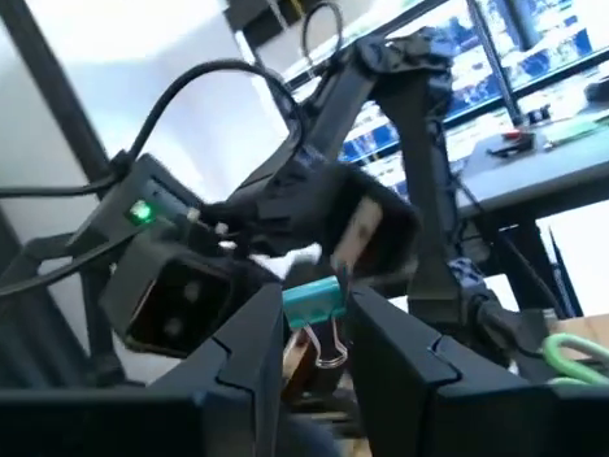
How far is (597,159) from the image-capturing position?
0.648 meters

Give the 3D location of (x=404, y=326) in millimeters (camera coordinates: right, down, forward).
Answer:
(19, 19, 81)

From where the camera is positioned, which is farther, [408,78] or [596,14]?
[596,14]

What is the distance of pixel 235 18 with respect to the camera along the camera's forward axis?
6.750ft

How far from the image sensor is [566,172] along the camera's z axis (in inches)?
25.88

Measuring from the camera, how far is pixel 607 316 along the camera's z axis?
0.539 m

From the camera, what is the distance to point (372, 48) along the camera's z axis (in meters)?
0.379

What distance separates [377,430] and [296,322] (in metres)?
0.035

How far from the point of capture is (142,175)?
0.226 metres

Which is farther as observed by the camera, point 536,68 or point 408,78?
point 536,68

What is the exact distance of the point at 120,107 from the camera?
4.482 ft

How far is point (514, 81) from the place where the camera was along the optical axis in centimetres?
227.4

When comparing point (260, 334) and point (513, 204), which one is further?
point (513, 204)

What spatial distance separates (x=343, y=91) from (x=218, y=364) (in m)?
0.309

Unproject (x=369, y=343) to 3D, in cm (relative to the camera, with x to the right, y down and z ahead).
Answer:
(1.3, 2.3, 8.5)

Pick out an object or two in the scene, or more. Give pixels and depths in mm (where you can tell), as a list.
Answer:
- green scissors (588,358)
- teal binder clip (312,304): 109 mm

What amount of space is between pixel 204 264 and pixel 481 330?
1.087 feet

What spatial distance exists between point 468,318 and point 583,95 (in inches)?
35.42
